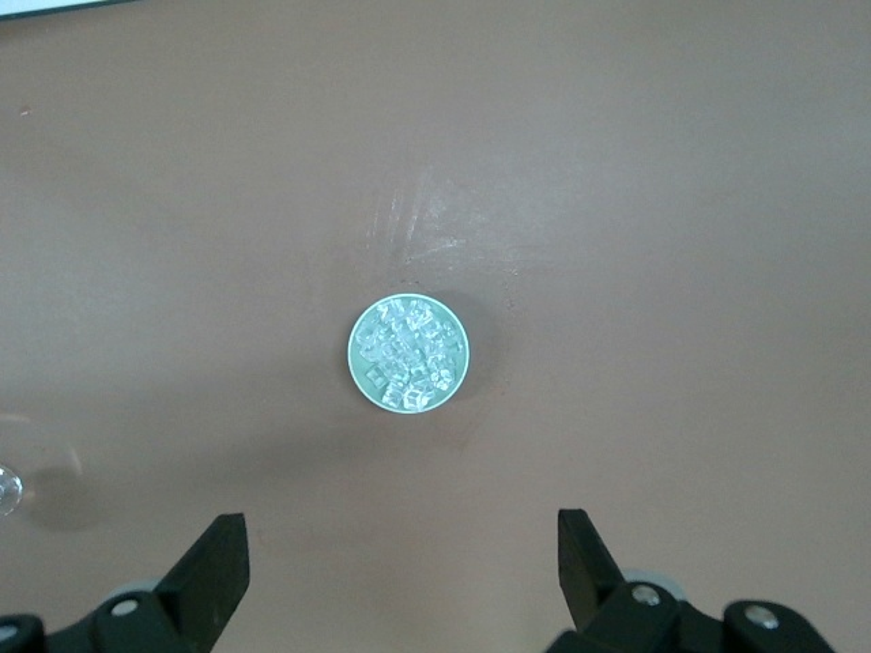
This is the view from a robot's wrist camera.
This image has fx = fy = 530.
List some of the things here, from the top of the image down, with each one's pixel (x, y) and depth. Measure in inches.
1. clear ice cube: [396, 309]; 23.0 in
2. clear ice cube: [418, 314]; 23.1 in
3. clear ice cube: [432, 329]; 23.2 in
4. clear ice cube: [366, 333]; 23.1 in
5. clear ice cube: [430, 347]; 23.5 in
6. clear ice cube: [392, 350]; 23.5 in
7. clear ice cube: [370, 353]; 23.4 in
8. clear ice cube: [436, 362]; 23.6 in
9. light green bowl: [358, 366]; 23.2 in
10. clear ice cube: [419, 369]; 23.7 in
11. clear ice cube: [374, 374]; 23.5 in
12. clear ice cube: [444, 378]; 23.5 in
13. clear ice cube: [392, 396]; 23.5 in
14. clear ice cube: [414, 399]; 23.5 in
15. clear wine glass: [27, 455]; 25.4 in

